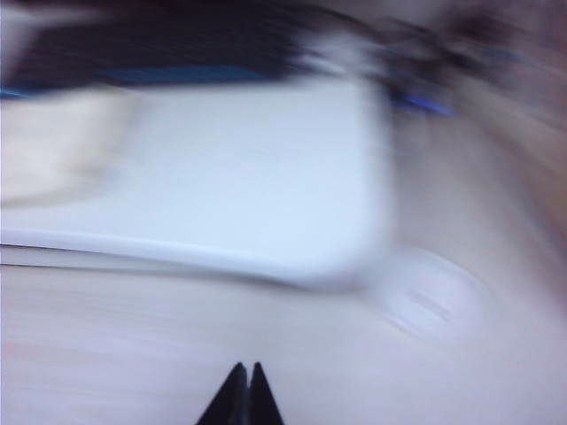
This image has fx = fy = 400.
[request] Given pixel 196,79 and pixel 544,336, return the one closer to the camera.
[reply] pixel 544,336
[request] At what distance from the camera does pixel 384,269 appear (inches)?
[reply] 12.2 inches
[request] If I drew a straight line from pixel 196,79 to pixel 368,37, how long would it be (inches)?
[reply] 9.4 inches
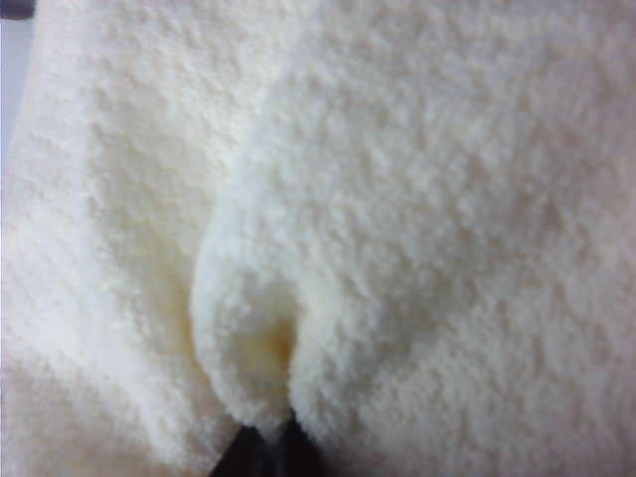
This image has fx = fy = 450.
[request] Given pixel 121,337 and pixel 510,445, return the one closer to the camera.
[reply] pixel 510,445
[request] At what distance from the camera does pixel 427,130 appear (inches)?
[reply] 3.4 inches
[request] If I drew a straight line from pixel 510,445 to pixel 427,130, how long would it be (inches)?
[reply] 2.3 inches
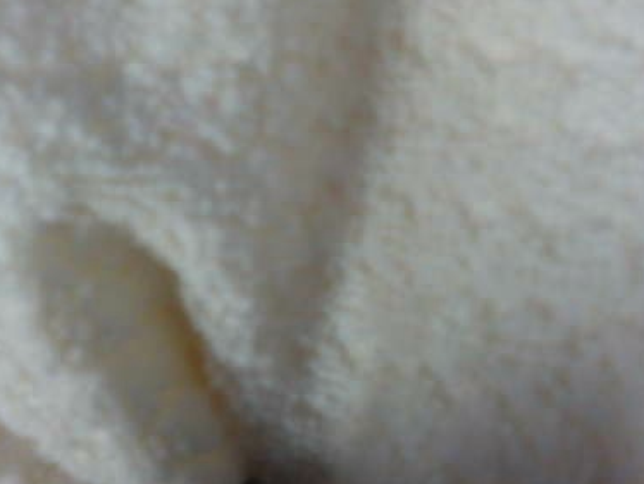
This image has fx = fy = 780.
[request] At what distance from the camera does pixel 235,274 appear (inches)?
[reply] 3.3 inches
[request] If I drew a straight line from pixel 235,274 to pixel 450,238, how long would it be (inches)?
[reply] 0.9 inches
